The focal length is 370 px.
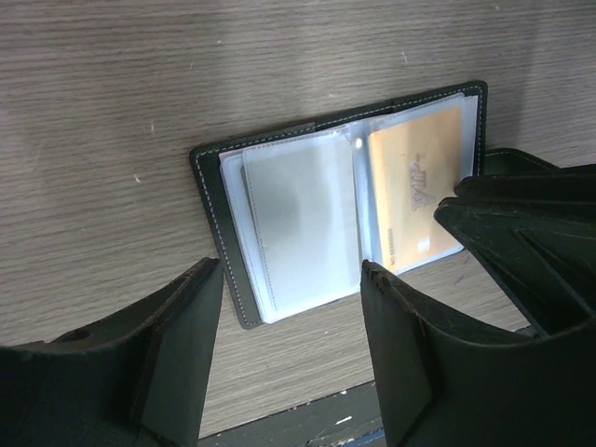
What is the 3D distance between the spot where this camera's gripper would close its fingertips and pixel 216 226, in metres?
0.047

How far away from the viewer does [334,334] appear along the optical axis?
0.235 meters

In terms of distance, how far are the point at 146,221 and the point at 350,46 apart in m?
0.123

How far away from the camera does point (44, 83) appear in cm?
13.5

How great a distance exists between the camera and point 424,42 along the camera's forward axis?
175 mm

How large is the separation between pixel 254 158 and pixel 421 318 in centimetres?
10.2

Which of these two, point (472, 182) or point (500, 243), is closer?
point (500, 243)

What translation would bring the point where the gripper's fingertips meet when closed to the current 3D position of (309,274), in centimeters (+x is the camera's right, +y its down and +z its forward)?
(0.9, 0.8, 4.7)

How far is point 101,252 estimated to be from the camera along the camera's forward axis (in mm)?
166

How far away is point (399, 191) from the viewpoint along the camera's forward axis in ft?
0.642

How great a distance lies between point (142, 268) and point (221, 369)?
8.1cm

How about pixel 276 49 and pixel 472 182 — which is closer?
pixel 276 49

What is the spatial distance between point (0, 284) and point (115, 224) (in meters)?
0.054

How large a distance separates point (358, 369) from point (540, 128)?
0.638 ft

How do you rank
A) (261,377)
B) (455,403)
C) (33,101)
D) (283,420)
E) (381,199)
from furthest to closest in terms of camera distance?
(283,420) → (261,377) → (381,199) → (33,101) → (455,403)

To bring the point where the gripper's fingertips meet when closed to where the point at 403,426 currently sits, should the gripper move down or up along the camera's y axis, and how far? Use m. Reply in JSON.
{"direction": "down", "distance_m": 0.032}

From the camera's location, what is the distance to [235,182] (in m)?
0.164

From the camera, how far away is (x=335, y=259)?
0.652 ft

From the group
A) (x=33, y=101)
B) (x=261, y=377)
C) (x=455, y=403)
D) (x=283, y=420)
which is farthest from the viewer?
(x=283, y=420)

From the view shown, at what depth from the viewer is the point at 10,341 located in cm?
16.9

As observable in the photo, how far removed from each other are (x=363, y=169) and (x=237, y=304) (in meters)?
0.097

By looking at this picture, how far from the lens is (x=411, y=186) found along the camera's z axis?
197 millimetres

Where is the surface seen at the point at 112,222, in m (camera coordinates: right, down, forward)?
(-0.083, -0.002, 0.162)

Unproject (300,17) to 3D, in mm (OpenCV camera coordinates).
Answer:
(1, -88, 154)

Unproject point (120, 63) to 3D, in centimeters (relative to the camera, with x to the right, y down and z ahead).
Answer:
(-6.9, -6.3, 14.0)

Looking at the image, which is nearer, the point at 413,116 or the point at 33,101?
the point at 33,101

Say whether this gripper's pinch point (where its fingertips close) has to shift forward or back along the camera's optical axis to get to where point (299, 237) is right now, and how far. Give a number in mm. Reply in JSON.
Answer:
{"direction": "forward", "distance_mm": 37}
